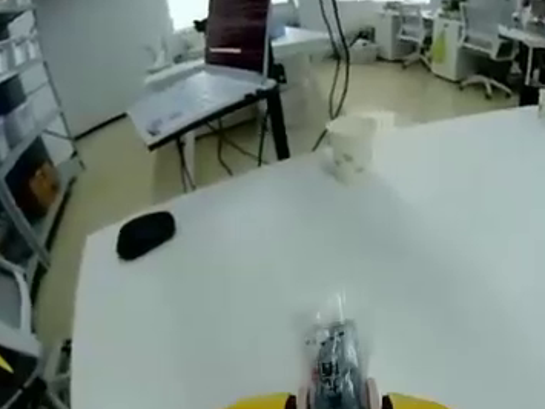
Q: Of the small packet located at (333, 363) and the spot at pixel (415, 389), which one is farther from the camera?
A: the spot at pixel (415, 389)
Q: Which of the spot at pixel (293, 66) and the spot at pixel (323, 308) is at the greater distance from the camera?
A: the spot at pixel (293, 66)
Q: Depth to the smooth white tabletop located at (458, 248), please. [m]
A: 0.34 metres
Q: Depth to the spot at pixel (412, 83), please. [m]
A: 3.29 metres
Q: distance camera the spot at pixel (456, 93)
[m]
A: 2.94 metres
Q: Are the camera and the spot at pixel (191, 152) separated by more than 3 metres? (Y/N)
A: N
Q: Estimate the distance from the camera to the spot at pixel (249, 120). [m]
A: 2.93 metres
Q: dist the smooth white tabletop located at (458, 248) to the spot at pixel (456, 93)? [m]
A: 3.36 metres
